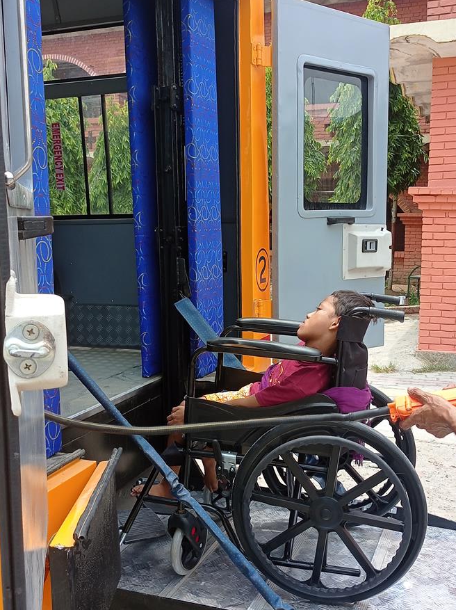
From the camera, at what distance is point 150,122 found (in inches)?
132

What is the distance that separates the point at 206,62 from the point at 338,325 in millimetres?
1634

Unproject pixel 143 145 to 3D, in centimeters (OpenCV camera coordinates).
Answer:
(-43, -81, 332)

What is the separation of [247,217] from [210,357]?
2.57 ft

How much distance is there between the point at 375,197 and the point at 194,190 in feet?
3.76

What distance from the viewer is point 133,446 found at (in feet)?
10.0

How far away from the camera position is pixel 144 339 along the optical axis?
3355 millimetres

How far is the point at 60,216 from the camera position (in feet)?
15.6

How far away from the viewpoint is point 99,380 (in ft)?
11.4

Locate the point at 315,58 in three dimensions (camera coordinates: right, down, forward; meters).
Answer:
(0.46, -1.28, 3.37)

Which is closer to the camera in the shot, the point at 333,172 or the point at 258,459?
the point at 258,459

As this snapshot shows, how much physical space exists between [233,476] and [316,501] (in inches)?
19.0

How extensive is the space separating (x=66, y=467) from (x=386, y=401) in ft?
4.80

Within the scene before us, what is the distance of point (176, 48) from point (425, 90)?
19.7 ft

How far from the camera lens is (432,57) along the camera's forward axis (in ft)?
23.8

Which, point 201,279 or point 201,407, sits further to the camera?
point 201,279

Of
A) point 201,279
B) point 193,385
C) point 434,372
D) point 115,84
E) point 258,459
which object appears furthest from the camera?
point 434,372

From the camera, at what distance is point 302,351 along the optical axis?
2366 mm

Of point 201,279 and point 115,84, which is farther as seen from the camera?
point 115,84

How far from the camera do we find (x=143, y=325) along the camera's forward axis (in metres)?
3.35

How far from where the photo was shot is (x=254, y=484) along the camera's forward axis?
2.27 m

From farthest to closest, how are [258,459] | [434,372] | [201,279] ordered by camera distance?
1. [434,372]
2. [201,279]
3. [258,459]

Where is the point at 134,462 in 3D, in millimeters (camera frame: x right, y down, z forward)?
(-443, 748, 3101)
